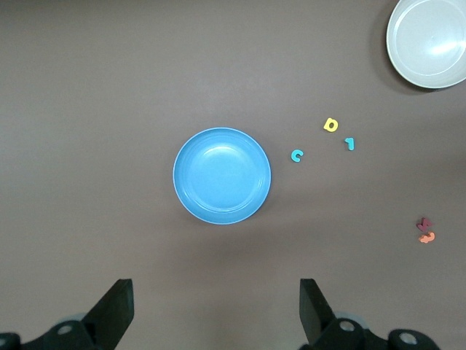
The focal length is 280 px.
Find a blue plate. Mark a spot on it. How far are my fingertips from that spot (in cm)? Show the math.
Where the fingertips would meet: at (217, 285), depth ≈ 16.4 cm
Blue plate: at (222, 176), depth ≈ 58.8 cm
Ahead = object depth − fingertip depth = 58.8 − 16.4 = 42.4 cm
Right of the fingertips ≈ -1.6 cm
Down from the fingertips ≈ -6.5 cm
Straight-line distance = √(ahead² + right² + down²) = √(42.4² + (-1.6)² + (-6.5)²) = 42.9 cm
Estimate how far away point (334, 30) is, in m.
0.551
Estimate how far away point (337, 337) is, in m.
0.098
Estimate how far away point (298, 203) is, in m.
0.598
